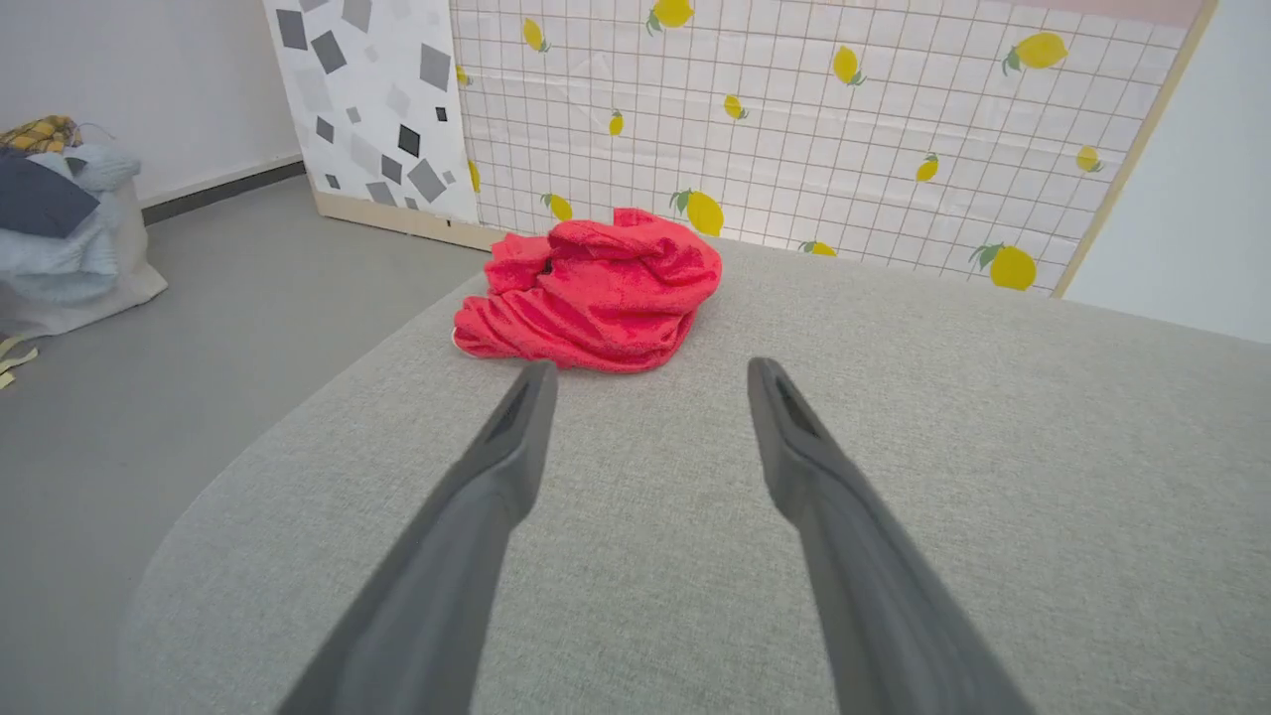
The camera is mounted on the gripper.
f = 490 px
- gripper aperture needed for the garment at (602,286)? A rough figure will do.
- 9cm.
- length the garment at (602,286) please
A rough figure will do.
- 16cm.
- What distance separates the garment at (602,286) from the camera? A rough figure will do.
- 32cm.
